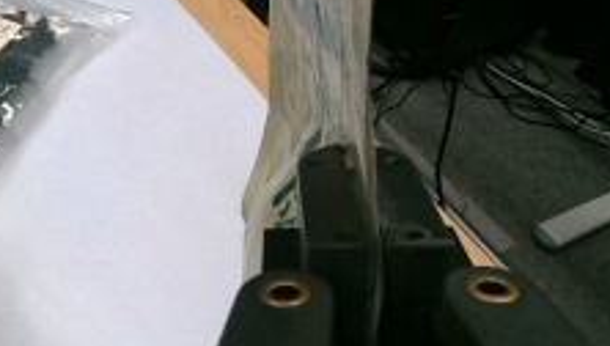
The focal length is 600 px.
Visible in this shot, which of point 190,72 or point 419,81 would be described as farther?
point 419,81

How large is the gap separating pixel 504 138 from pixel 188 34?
136.2cm

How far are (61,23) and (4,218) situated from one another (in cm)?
17.8

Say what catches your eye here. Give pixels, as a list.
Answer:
- pouch [314, 31]

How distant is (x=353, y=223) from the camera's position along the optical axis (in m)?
0.084

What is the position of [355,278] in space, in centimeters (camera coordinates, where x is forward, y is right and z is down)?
(7.8, 0.7, 1.4)

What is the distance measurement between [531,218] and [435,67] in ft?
1.667

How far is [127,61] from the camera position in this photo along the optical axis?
0.448 metres

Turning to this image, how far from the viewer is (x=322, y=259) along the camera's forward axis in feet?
0.257

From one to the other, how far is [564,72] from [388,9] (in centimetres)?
73.8

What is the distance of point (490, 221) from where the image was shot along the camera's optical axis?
1.440 m

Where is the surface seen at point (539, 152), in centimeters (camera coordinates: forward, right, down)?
(167.4, 65.6, -5.8)

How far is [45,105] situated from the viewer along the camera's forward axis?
0.395m

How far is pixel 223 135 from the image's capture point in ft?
1.365

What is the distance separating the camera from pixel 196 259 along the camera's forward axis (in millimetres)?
340

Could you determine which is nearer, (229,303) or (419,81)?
(229,303)

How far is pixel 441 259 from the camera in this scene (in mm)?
80
